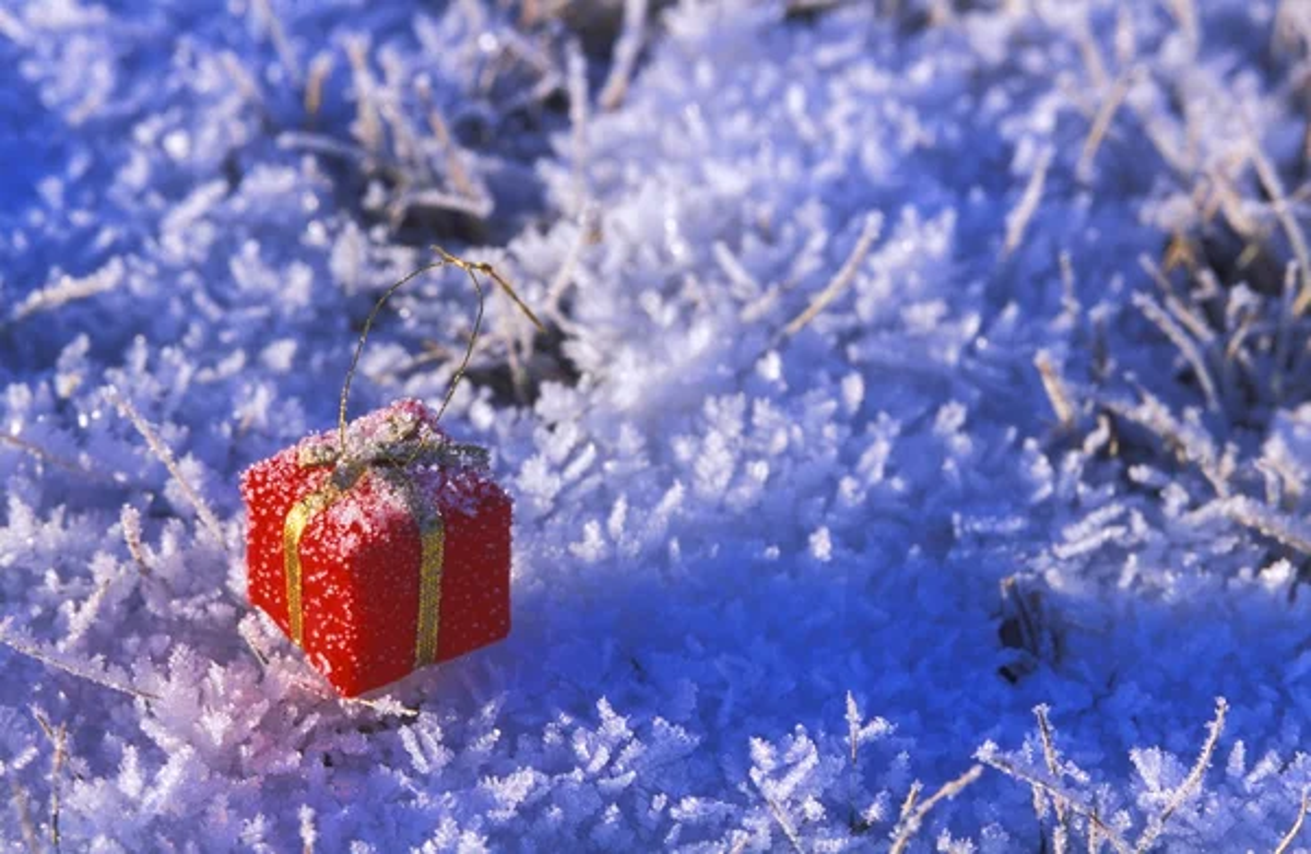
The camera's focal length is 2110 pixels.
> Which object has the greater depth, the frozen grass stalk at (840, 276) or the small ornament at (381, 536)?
The frozen grass stalk.
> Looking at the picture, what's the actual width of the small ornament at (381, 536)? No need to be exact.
29 mm.
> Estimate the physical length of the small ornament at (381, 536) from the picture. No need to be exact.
50 mm.
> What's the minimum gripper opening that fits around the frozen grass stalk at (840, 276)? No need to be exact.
2 mm.
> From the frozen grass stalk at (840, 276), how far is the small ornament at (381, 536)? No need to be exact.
89 mm.
